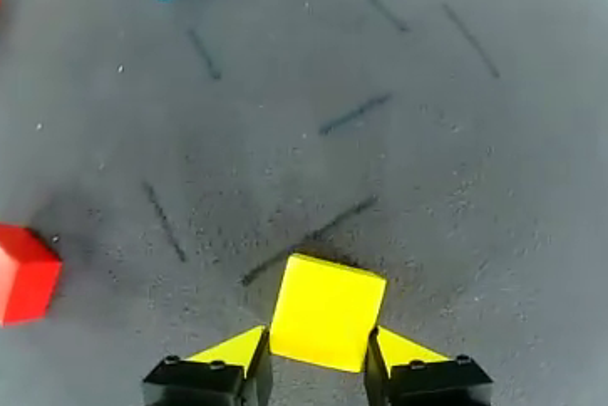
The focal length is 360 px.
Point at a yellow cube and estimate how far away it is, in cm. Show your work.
Pixel: (329, 302)
Endpoints: (277, 301), (374, 326)
Span in the image = sqrt((374 - 277)^2 + (326 - 301)^2) = 100 px
Physical span: about 2.9 cm
Depth = focal length * physical span / span in the image = 360 * 2.9 / 100 = 10.4 cm
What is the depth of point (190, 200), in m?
0.127
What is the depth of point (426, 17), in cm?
15.0
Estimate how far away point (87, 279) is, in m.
0.118
